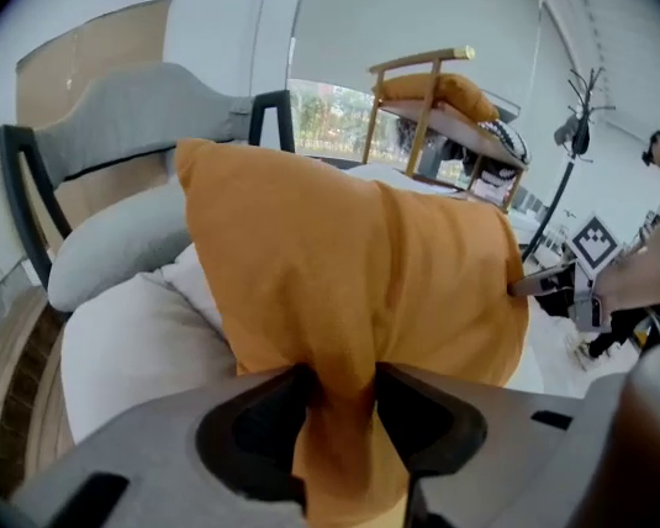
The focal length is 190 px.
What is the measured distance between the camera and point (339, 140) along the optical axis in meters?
0.902

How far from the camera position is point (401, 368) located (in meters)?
0.072

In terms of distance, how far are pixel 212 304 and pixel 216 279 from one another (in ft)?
0.393

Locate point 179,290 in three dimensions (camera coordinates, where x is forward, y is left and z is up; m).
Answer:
(0.173, 0.166, -0.027)

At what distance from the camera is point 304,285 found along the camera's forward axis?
0.263 ft

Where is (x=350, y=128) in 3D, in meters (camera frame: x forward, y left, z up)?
(0.874, -0.104, 0.719)

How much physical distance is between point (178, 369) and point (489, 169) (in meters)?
1.284

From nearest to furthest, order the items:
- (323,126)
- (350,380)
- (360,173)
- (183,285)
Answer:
(350,380)
(183,285)
(360,173)
(323,126)

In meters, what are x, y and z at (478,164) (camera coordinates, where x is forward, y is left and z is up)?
(0.754, -0.762, 0.536)

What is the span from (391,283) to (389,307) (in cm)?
1.3

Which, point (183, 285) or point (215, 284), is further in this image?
point (183, 285)

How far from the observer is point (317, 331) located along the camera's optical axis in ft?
0.262

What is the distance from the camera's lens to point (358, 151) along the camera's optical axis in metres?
0.931

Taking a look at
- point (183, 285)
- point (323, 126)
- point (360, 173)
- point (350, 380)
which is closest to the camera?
point (350, 380)

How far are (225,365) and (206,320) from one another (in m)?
0.056

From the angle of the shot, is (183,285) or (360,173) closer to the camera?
(183,285)

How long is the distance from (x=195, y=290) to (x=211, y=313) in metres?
0.032

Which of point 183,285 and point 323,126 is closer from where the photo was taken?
point 183,285

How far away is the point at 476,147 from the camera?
583mm

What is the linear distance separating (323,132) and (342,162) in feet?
0.686

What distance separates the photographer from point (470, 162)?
2.571ft

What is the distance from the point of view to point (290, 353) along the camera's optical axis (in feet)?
0.284

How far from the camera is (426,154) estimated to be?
38.83 inches
